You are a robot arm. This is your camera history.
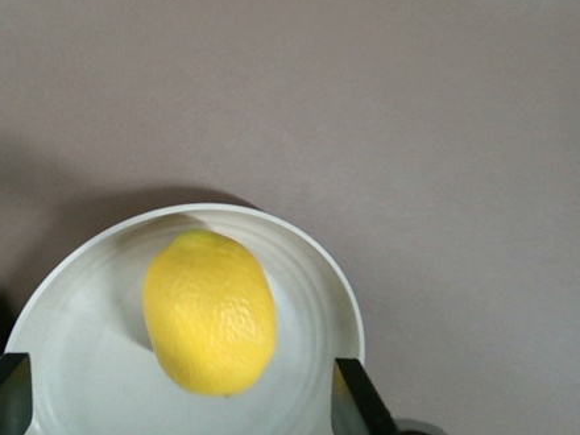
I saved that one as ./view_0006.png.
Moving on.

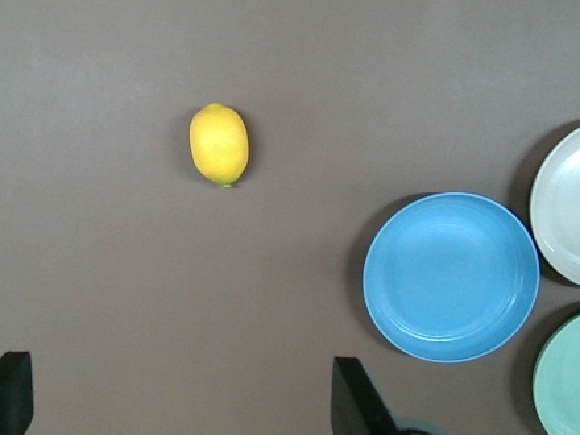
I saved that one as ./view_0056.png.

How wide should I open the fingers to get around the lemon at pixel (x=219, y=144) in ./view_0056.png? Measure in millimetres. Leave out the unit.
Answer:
64
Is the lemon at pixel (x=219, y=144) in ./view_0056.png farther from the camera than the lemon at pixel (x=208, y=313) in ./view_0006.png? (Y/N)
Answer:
Y
